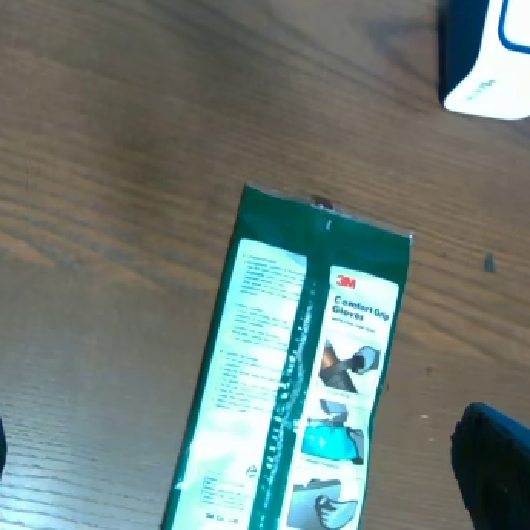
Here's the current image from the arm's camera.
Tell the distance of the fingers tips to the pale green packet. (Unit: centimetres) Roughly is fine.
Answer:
27 centimetres.
